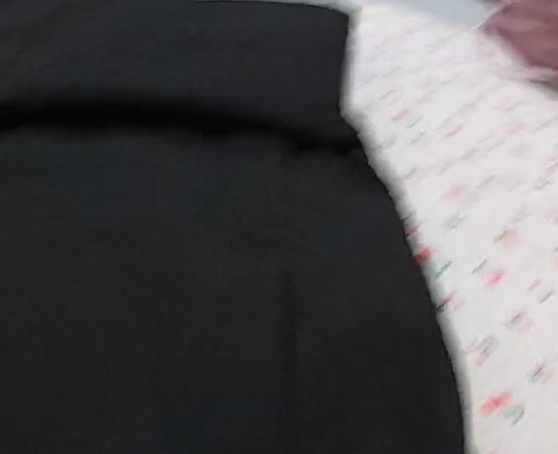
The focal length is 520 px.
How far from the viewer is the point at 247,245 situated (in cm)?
23.0

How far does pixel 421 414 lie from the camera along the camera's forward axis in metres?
0.185

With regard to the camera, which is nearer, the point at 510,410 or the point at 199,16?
the point at 510,410

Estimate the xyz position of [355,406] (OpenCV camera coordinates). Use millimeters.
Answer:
(29, 65, 183)

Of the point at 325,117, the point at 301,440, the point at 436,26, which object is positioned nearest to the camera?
the point at 301,440

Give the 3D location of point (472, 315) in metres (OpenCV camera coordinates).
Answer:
(0.098, 0.040, 0.247)

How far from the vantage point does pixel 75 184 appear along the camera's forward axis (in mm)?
250

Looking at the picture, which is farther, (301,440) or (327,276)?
(327,276)

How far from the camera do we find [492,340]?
0.780 ft

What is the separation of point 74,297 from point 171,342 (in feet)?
0.153

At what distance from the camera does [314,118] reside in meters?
0.311

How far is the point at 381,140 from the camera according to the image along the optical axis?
0.351 metres

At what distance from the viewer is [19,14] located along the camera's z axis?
0.390 metres

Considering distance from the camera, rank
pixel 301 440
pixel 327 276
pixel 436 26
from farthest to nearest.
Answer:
1. pixel 436 26
2. pixel 327 276
3. pixel 301 440

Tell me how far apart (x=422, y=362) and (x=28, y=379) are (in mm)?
155

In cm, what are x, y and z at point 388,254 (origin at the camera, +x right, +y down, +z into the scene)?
(5.2, 1.2, 24.6)

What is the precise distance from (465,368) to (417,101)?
0.833 ft

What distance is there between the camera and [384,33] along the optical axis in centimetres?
53.1

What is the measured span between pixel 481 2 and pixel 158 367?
2.859 ft

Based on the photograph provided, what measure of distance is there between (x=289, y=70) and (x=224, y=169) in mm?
126

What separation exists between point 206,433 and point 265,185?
0.135 m

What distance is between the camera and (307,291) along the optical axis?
215 millimetres

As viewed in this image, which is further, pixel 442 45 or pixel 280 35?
pixel 442 45
